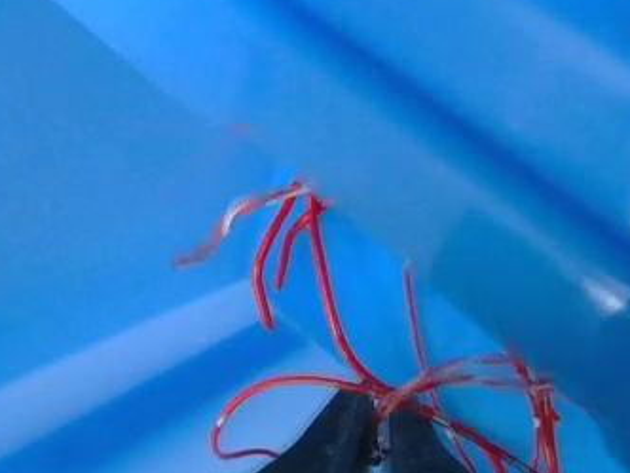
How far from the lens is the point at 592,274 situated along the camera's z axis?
0.06m

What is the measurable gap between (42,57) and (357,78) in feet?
0.26

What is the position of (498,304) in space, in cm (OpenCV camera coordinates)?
(1.8, 0.7, 7.0)

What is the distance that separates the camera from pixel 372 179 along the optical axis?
7.5 cm

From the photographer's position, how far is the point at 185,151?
176mm

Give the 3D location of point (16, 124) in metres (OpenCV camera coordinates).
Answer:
(-0.051, -0.019, 0.138)

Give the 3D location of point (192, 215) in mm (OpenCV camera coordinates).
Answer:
(-30, -5, 195)

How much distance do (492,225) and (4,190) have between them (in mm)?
108

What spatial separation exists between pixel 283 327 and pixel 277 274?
20 mm

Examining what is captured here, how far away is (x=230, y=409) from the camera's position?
0.19m

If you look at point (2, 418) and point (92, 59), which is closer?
point (92, 59)

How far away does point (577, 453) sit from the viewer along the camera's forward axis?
166 millimetres

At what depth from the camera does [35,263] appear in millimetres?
166

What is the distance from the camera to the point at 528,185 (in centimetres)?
6.5

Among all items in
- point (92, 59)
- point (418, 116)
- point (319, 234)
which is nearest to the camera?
point (418, 116)

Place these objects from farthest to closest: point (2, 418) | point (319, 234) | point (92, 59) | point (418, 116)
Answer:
1. point (319, 234)
2. point (2, 418)
3. point (92, 59)
4. point (418, 116)

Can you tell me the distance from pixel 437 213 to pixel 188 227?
0.438 ft

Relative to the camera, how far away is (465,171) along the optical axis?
0.07 metres

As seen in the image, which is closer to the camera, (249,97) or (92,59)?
(249,97)

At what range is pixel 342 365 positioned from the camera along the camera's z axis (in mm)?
219

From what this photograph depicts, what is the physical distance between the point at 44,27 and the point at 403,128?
0.267 ft

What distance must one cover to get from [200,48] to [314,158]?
0.66 inches

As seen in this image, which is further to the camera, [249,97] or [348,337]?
[348,337]
